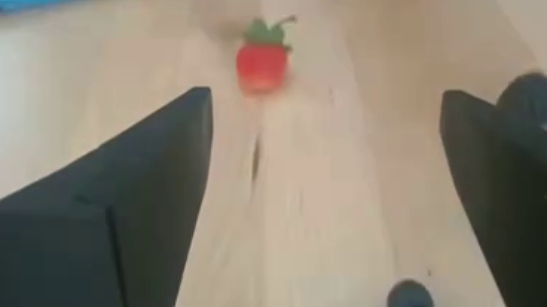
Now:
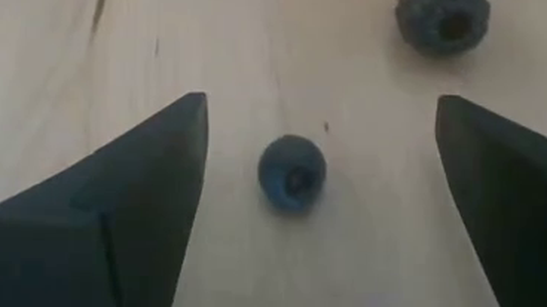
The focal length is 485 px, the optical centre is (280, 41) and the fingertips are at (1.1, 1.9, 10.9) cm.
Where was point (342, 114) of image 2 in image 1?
[441, 261]
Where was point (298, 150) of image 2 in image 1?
[415, 293]
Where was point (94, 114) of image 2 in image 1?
[260, 252]
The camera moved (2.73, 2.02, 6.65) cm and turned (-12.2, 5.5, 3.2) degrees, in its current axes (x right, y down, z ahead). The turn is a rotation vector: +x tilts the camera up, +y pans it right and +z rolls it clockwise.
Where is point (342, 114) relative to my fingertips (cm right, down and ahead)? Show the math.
Match in image 1: (441, 261)
Lens distortion: small
Corrected for the turn = (441, 261) rotated by (12.2, -5.5, -3.2) degrees = (390, 135)
Disparity in x = 390 - 342 = 48 px
Pixels from centre = 390 - 280 = 110 px
Depth = (focal length * move right - pixels from centre * move ahead) / disparity = (485 * 2.73 - 110 * 6.65) / 48 = (1324.05 - 731.5) / 48 = 592.55 / 48 = 12.3 cm
Right of the camera = (x - centre x) * depth / focal length = (342 - 280) * 12.3 / 485 = 1.6 cm
Down from the camera = (y - centre y) * depth / focal length = (114 - 41) * 12.3 / 485 = 1.9 cm
Offset = (right, down, depth) - fingertips = (1.6, 1.9, 12.3) - (1.1, 1.9, 10.9) = (0.5, 0.0, 1.4) cm
Between the fingers? maybe
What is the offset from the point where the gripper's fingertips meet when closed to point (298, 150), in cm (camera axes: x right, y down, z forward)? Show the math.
Match in image 1: (415, 293)
Lens distortion: small
Corrected for the turn = (415, 293) rotated by (12.2, -5.5, -3.2) degrees = (367, 164)
Disparity in x = 367 - 298 = 69 px
Pixels from centre = 367 - 280 = 87 px
Depth = (focal length * move right - pixels from centre * move ahead) / disparity = (485 * 2.73 - 87 * 6.65) / 69 = (1324.05 - 578.55) / 69 = 745.5 / 69 = 10.8 cm
Right of the camera = (x - centre x) * depth / focal length = (298 - 280) * 10.8 / 485 = 0.4 cm
Down from the camera = (y - centre y) * depth / focal length = (150 - 41) * 10.8 / 485 = 2.4 cm
Offset = (right, down, depth) - fingertips = (0.4, 2.4, 10.8) - (1.1, 1.9, 10.9) = (-0.7, 0.5, -0.1) cm
Between the fingers? yes
